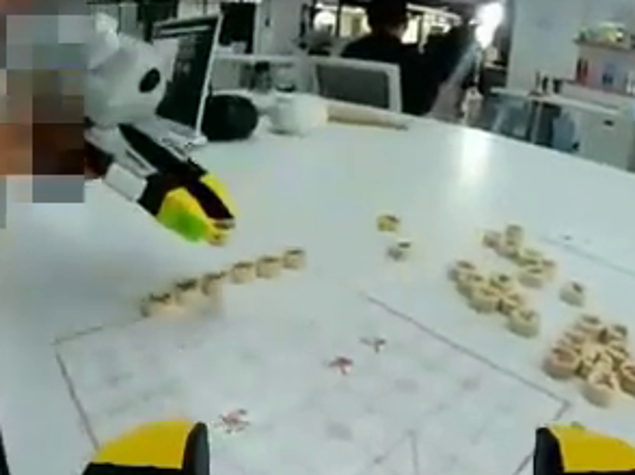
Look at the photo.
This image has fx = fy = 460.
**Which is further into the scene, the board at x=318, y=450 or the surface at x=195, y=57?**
The surface at x=195, y=57.

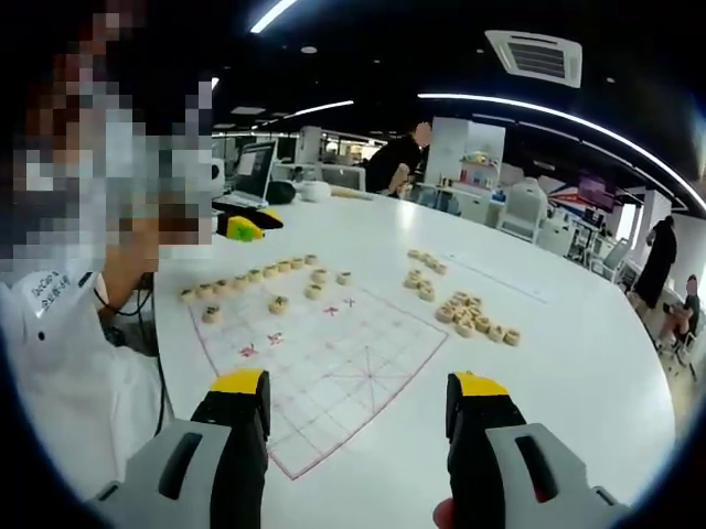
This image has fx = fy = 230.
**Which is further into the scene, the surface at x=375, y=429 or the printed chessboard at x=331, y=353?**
The printed chessboard at x=331, y=353.

